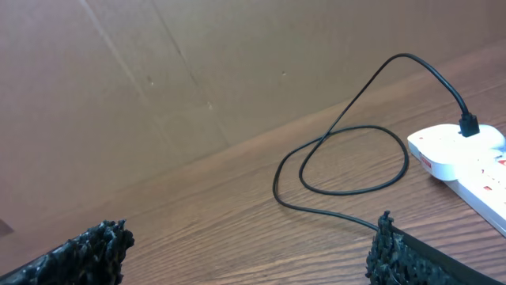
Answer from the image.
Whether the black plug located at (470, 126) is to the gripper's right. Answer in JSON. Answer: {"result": true}
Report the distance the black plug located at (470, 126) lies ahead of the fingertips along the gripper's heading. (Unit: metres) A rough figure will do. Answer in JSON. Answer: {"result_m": 0.17}
